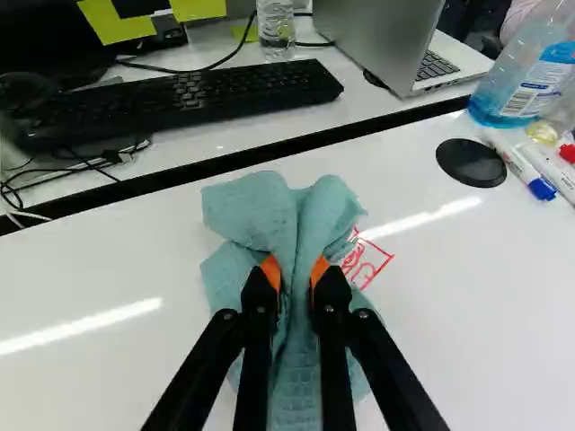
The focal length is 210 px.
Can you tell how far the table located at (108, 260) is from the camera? approx. 218 mm
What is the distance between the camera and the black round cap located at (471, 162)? approx. 282 mm
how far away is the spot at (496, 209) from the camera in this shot approx. 249 mm
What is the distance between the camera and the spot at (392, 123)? approx. 337 mm
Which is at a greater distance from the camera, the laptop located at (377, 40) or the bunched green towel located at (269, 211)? the laptop
